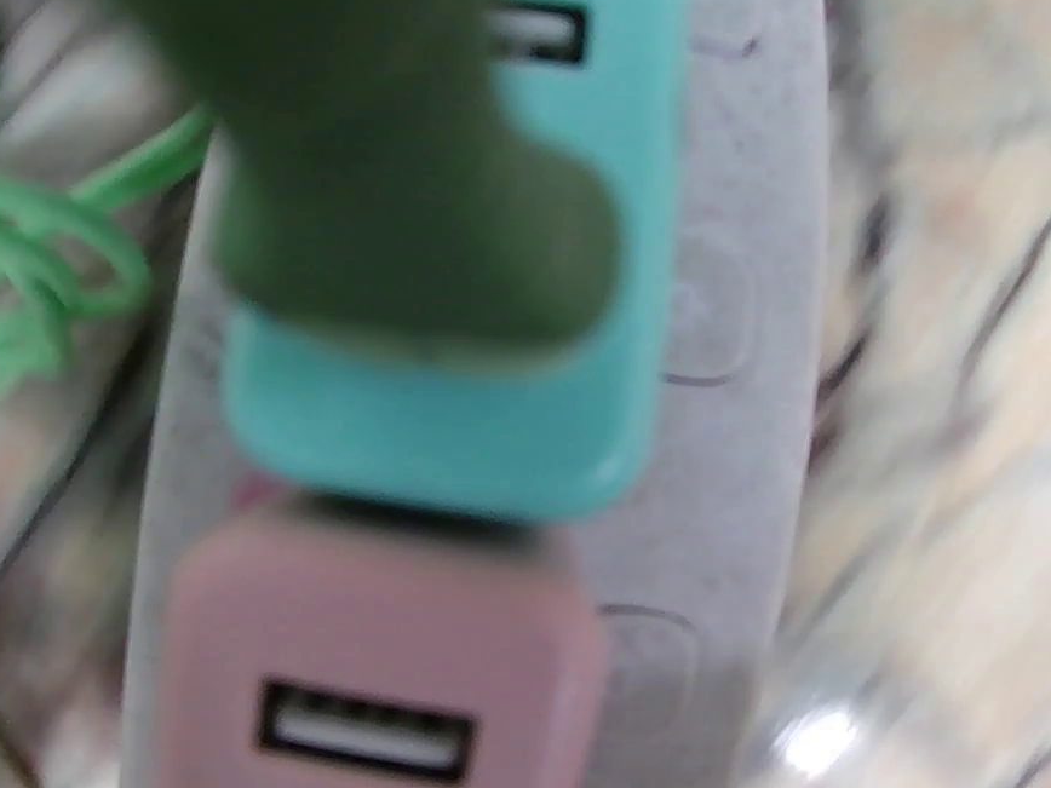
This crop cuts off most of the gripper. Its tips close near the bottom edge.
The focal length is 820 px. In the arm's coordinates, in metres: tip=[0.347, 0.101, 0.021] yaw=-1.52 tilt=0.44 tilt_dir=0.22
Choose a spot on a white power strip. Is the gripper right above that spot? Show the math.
White power strip: pixel (756, 224)
Where the gripper would land: (434, 773)
Error right in the image ≈ 0.034 m
Error up in the image ≈ 0.064 m
Image right, in the arm's axes = (cos(yaw), sin(yaw)) = (cos(-1.52), sin(-1.52)) = (0.051, -0.999)
Image up, in the arm's axes = (-sin(yaw), cos(yaw)) = (0.999, 0.051)
Move = error right × image right + error up × image up = 0.034 × (0.051, -0.999) + 0.064 × (0.999, 0.051) = (0.066, -0.031) m
Goal = tip + move = (0.347, 0.101) + (0.066, -0.031) = (0.413, 0.070) m
Length of the move = √(0.066² + (-0.031)²) = 0.073 m
Lined up (within 0.02 m)? 0.073 ≥ 0.02, so no
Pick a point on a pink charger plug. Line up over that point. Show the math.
Pink charger plug: pixel (368, 663)
Where the gripper would land: (434, 773)
Error right in the image ≈ -0.003 m
Error up in the image ≈ 0.027 m
Image right, in the arm's axes = (cos(yaw), sin(yaw)) = (cos(-1.52), sin(-1.52)) = (0.051, -0.999)
Image up, in the arm's axes = (-sin(yaw), cos(yaw)) = (0.999, 0.051)
Move = error right × image right + error up × image up = -0.003 × (0.051, -0.999) + 0.027 × (0.999, 0.051) = (0.027, 0.004) m
Goal = tip + move = (0.347, 0.101) + (0.027, 0.004) = (0.374, 0.105) m
Length of the move = √(0.027² + 0.004²) = 0.027 m
Already lined up (within 0.02 m)? 0.027 ≥ 0.02, so no
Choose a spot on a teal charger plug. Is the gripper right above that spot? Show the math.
Teal charger plug: pixel (564, 421)
Where the gripper would land: (434, 773)
Error right in the image ≈ 0.011 m
Error up in the image ≈ 0.045 m
Image right, in the arm's axes = (cos(yaw), sin(yaw)) = (cos(-1.52), sin(-1.52)) = (0.051, -0.999)
Image up, in the arm's axes = (-sin(yaw), cos(yaw)) = (0.999, 0.051)
Move = error right × image right + error up × image up = 0.011 × (0.051, -0.999) + 0.045 × (0.999, 0.051) = (0.046, -0.009) m
Goal = tip + move = (0.347, 0.101) + (0.046, -0.009) = (0.393, 0.092) m
Length of the move = √(0.046² + (-0.009)²) = 0.047 m
Lined up (within 0.02 m)? 0.047 ≥ 0.02, so no
